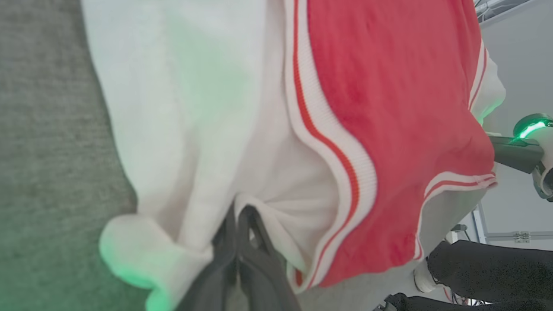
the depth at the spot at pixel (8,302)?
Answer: Close to 0.052 metres.
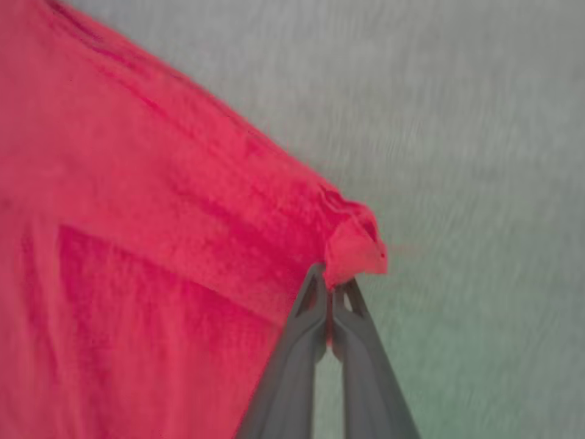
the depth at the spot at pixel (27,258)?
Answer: Close to 0.153 metres.
